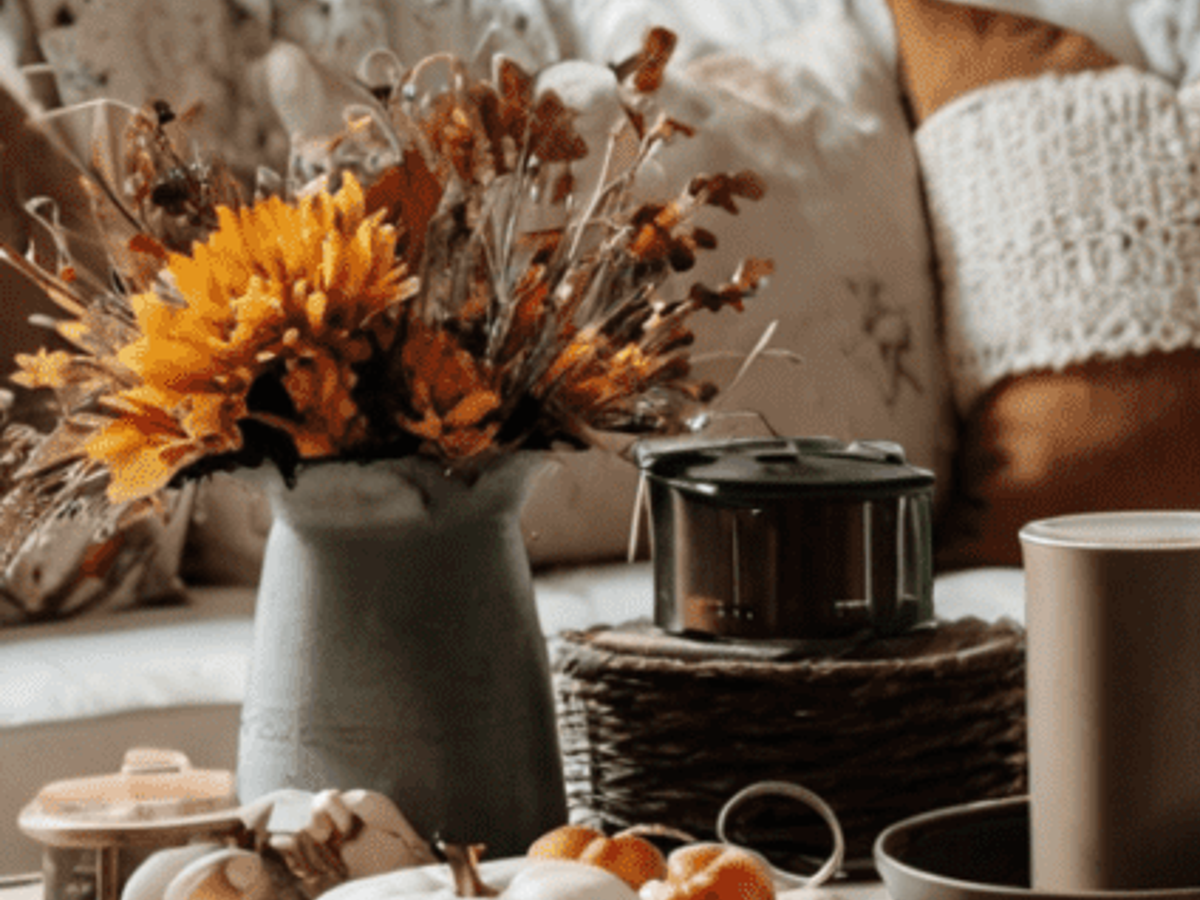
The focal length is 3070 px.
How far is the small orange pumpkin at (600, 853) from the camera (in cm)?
118.2
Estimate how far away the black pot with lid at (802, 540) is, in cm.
137.4
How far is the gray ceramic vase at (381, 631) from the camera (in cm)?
130.2
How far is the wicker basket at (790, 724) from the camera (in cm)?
136.9
